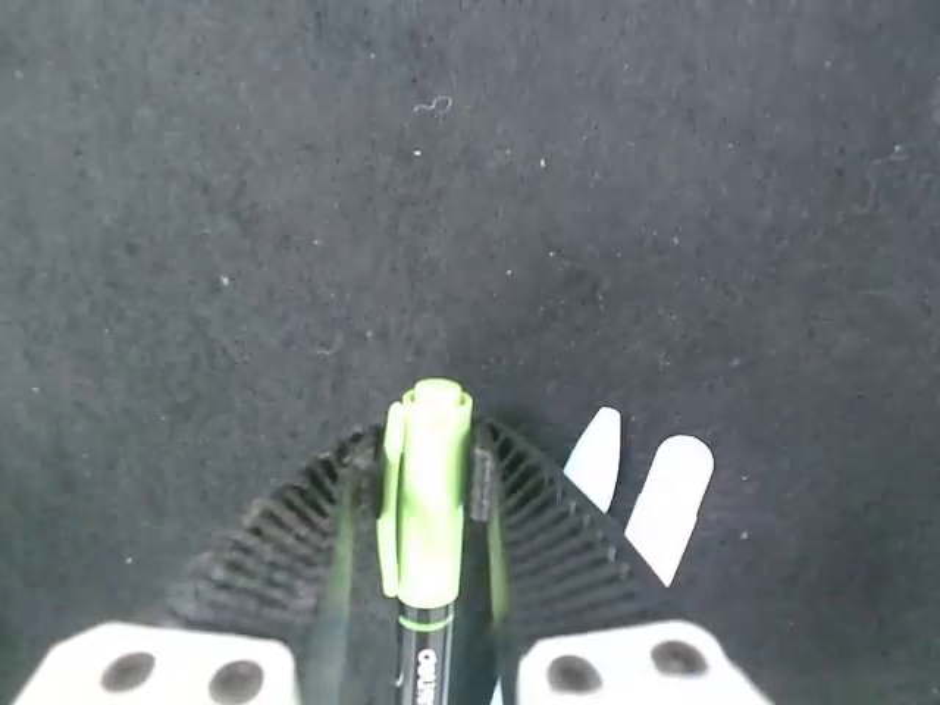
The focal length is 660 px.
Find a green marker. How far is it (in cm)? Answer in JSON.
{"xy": [429, 425], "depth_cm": 12.0}
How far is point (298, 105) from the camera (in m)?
0.129
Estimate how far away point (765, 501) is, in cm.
14.4
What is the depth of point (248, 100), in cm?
12.9
